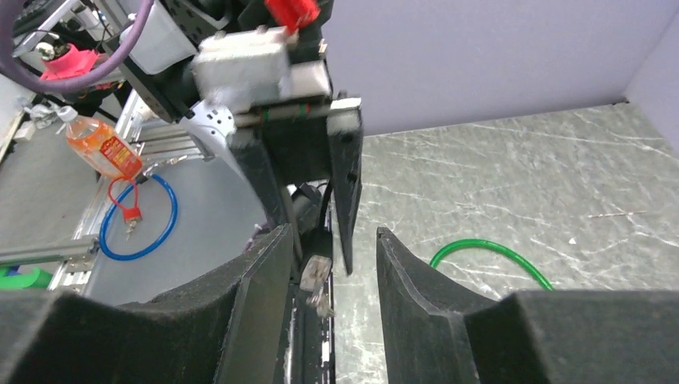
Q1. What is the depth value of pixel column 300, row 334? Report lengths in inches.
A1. 23.0 inches

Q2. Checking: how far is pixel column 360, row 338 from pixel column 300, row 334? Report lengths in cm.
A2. 10.2 centimetres

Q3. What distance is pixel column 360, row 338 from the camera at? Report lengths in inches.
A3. 22.4 inches

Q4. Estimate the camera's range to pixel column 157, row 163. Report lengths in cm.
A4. 87.2 centimetres

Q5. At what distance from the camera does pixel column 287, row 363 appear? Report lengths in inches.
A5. 22.0 inches

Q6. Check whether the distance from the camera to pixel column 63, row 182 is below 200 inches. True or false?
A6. True

